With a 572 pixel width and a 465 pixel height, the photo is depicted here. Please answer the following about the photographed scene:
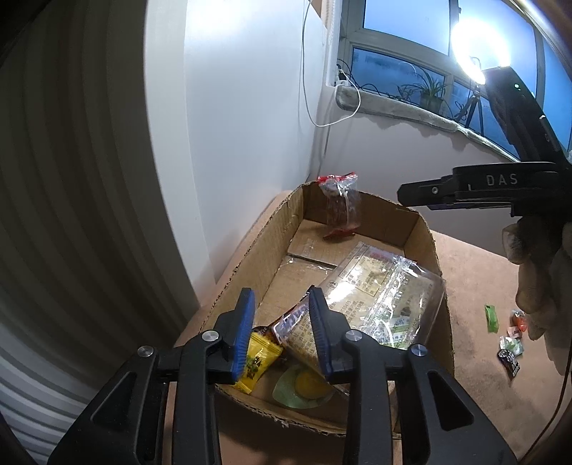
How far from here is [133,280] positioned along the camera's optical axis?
226mm

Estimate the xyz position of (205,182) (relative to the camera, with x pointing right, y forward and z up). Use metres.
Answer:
(-0.065, 0.176, 0.047)

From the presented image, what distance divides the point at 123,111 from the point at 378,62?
1483 millimetres

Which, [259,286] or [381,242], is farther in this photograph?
[381,242]

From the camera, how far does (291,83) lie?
30.8 cm

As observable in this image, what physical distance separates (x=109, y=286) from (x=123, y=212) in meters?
0.14

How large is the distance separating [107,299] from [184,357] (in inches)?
9.70

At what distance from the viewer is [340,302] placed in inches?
5.47

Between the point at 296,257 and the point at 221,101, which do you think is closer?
the point at 221,101

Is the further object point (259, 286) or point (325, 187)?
point (325, 187)

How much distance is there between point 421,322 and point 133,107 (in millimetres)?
221

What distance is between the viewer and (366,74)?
102.0 centimetres

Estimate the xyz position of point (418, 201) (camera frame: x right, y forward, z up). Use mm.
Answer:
(106, 145, 27)

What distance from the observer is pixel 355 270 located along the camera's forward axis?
15.6 cm

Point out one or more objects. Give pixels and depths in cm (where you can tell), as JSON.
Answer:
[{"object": "printed pack", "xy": [297, 336], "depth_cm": 13.3}, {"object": "tan-covered worktop", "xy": [476, 272]}, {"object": "green-and-yellow packet", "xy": [304, 388], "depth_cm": 13.3}, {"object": "large clear-wrapped pack", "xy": [386, 286]}, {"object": "yellow sachet", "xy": [259, 361], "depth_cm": 14.0}, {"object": "open cardboard box", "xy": [422, 229], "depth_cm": 23.1}]

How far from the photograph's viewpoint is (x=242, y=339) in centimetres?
8.0

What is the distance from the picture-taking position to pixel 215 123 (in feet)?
0.53

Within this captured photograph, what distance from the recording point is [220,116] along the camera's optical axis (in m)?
0.17
